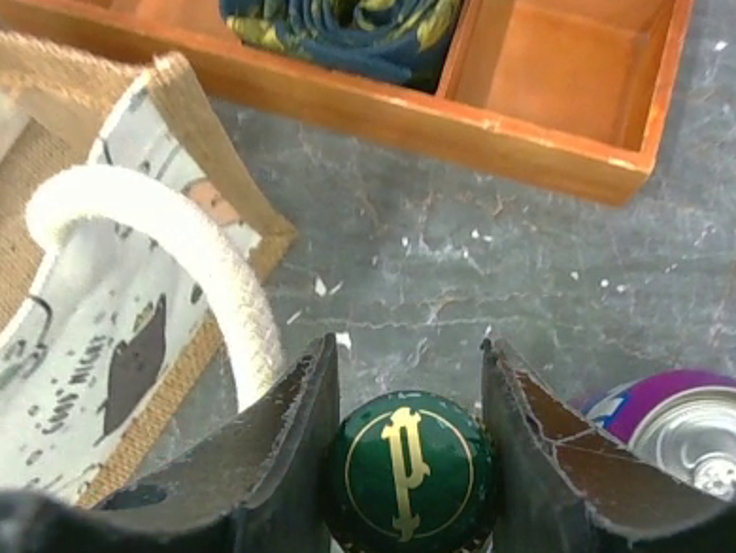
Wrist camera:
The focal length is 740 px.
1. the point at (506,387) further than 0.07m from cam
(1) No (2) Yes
(2) Yes
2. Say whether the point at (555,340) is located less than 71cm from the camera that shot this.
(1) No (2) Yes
(2) Yes
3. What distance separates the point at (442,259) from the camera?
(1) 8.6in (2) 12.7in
(2) 12.7in
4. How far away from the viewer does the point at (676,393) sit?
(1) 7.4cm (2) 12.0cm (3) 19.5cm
(3) 19.5cm
